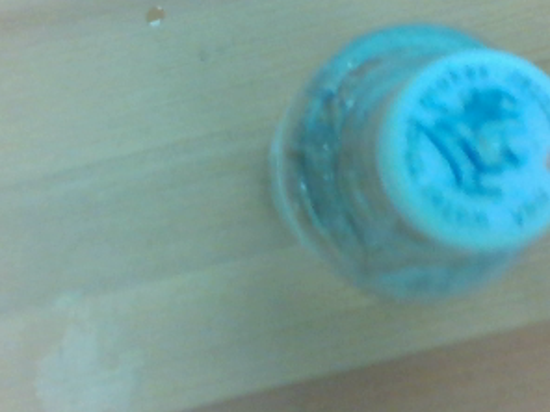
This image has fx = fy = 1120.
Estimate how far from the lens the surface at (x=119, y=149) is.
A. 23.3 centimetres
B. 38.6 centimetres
B
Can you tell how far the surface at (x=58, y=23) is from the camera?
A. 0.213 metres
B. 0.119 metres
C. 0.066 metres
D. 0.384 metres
D
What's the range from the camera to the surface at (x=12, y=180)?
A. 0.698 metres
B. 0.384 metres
B
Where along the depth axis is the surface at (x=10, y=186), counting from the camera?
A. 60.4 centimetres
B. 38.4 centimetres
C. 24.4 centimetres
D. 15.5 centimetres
B
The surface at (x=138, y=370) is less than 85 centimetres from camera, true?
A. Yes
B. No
A
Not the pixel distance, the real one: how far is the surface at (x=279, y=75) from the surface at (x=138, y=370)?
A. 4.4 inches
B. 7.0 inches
A
